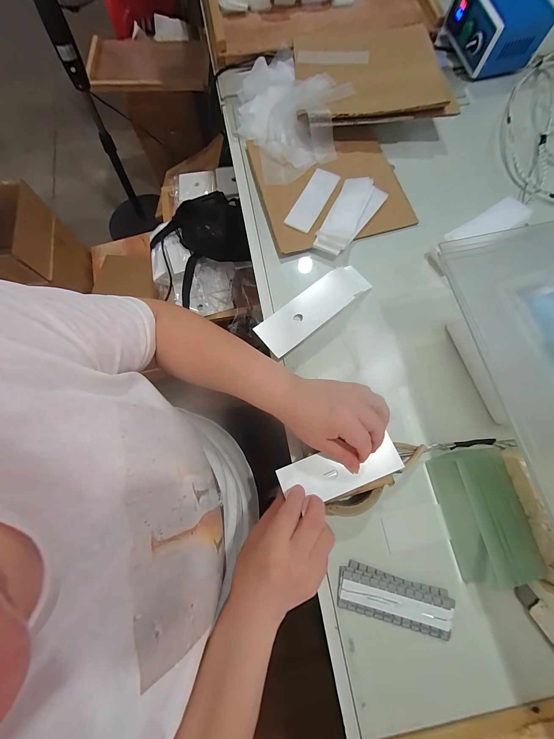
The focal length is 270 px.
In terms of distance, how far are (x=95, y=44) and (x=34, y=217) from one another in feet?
3.151

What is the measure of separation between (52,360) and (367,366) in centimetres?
36.0

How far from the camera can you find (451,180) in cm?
60.4

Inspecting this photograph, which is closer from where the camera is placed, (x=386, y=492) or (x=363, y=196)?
(x=386, y=492)

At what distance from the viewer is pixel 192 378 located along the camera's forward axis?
34.4cm

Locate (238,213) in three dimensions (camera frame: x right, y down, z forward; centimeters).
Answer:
(-8.9, -35.9, 62.7)

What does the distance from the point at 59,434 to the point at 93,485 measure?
47 millimetres

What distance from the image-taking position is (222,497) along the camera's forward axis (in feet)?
1.177

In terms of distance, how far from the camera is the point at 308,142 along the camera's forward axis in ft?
1.655

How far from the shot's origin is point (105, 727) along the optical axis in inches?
6.39

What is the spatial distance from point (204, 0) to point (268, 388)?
3.621ft

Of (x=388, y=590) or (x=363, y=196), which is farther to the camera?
(x=363, y=196)

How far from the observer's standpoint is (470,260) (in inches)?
12.75

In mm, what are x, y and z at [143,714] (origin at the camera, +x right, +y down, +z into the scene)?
(-90, 231, 183)

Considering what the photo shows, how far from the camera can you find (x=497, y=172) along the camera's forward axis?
591 mm

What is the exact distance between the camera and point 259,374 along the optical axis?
1.058 feet

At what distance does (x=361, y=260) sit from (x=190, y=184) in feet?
2.064

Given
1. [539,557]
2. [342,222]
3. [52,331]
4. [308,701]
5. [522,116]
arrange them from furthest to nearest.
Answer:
1. [308,701]
2. [522,116]
3. [342,222]
4. [539,557]
5. [52,331]

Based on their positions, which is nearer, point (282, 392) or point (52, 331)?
point (52, 331)

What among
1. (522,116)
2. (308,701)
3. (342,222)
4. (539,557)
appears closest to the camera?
(539,557)

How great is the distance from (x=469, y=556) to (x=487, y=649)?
95mm

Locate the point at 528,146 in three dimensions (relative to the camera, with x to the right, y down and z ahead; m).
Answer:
(0.472, -0.418, 0.512)

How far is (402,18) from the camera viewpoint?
1.968ft
